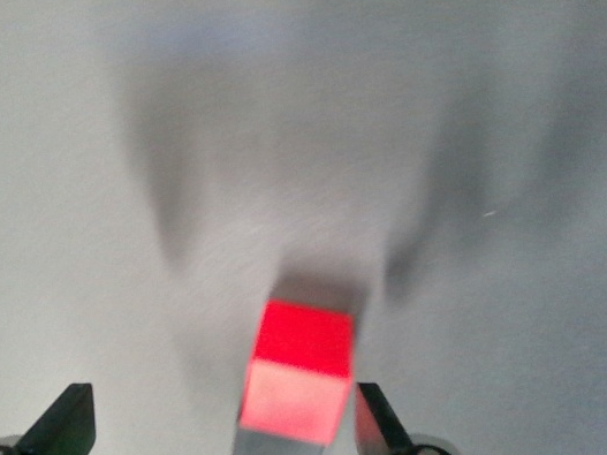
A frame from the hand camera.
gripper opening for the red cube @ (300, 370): 1.3 in.
